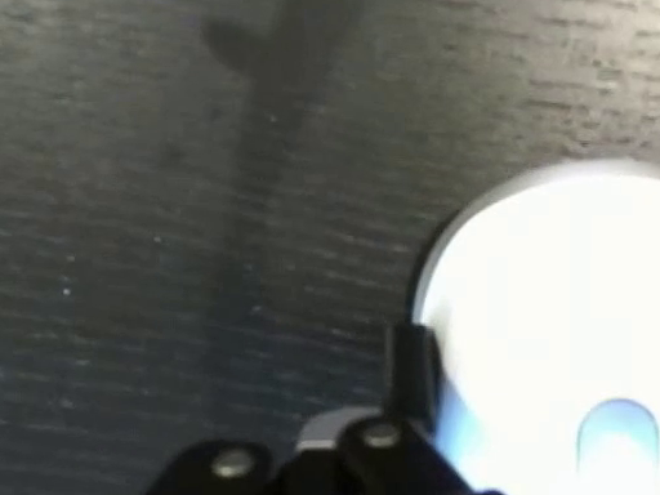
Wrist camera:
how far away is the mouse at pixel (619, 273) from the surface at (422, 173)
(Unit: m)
0.046

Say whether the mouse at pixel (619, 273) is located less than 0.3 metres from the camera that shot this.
Yes.

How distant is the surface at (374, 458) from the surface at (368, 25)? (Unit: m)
0.090

